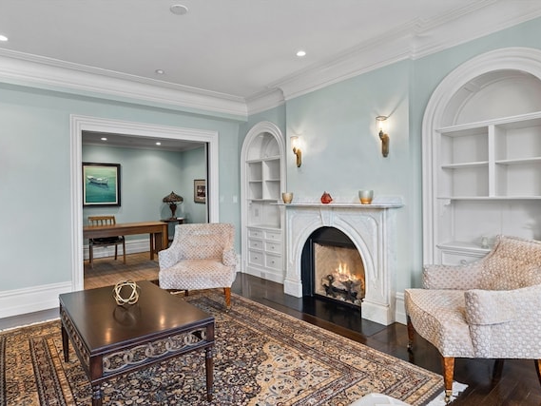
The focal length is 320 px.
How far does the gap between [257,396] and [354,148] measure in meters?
2.62

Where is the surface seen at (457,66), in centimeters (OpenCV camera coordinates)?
(167, -122, 294)

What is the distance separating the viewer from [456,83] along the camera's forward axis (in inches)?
115

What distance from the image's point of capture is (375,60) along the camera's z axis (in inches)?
133

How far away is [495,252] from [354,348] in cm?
135

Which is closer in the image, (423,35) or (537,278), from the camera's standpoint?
(537,278)

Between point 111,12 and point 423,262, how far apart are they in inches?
140

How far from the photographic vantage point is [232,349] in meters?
2.64

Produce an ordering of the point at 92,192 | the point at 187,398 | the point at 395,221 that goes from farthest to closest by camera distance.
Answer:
the point at 92,192, the point at 395,221, the point at 187,398

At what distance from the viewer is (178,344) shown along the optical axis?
1.96 meters

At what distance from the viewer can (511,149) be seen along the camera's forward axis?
2879 millimetres

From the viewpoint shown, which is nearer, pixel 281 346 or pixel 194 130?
pixel 281 346

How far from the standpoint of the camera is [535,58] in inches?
98.5

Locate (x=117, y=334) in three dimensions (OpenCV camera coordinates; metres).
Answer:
(-0.87, 0.75, 1.81)

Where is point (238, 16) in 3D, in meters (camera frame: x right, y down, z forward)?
(-0.28, -1.58, 2.73)

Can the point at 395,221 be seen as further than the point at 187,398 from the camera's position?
Yes

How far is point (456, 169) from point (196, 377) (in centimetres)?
297

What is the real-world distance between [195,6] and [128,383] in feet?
9.33

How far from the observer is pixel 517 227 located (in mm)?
2830

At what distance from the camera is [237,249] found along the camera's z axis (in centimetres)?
552

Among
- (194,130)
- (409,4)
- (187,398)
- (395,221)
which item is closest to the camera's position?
(187,398)

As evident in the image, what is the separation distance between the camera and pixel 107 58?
136 inches

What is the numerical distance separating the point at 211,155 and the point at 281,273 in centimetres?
221
